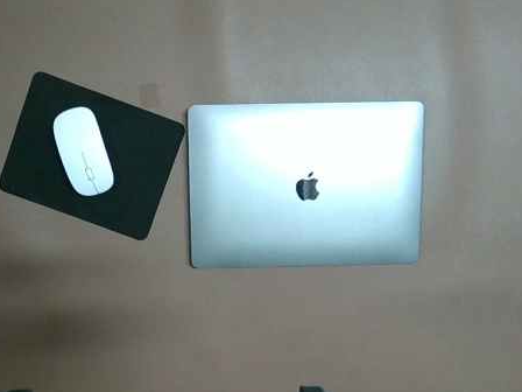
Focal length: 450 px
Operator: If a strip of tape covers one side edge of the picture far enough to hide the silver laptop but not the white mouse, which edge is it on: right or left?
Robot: right
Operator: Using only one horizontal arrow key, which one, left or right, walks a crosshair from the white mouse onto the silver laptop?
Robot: right
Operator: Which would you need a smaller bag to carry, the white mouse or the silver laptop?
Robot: the white mouse
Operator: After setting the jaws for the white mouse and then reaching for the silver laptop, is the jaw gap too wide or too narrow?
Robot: too narrow
